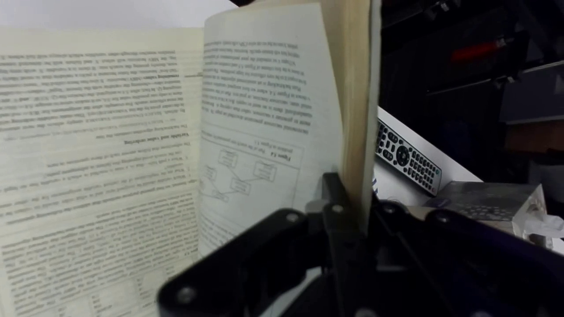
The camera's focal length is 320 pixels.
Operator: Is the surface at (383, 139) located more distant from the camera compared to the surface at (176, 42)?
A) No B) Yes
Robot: B
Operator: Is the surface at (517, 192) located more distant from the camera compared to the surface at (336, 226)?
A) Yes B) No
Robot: A
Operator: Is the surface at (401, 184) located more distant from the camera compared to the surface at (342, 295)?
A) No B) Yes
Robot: B
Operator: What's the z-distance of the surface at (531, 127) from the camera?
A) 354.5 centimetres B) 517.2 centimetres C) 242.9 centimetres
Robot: C
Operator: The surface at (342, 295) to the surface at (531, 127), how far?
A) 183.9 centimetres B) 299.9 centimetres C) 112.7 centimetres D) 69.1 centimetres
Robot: B
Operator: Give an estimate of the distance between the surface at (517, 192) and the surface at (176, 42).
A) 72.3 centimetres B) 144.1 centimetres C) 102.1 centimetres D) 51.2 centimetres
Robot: D
